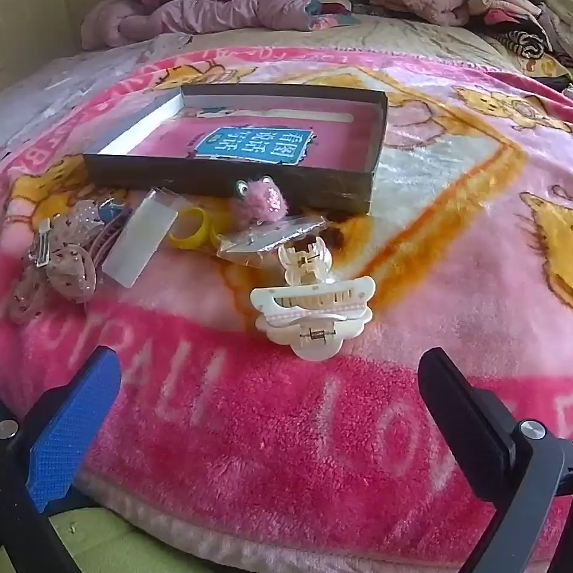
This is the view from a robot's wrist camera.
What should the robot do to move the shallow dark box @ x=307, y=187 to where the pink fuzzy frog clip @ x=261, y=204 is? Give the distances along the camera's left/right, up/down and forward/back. 3.7 cm left; 1.9 cm down; 3.7 cm back
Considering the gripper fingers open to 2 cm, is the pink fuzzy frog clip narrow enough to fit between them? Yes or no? no
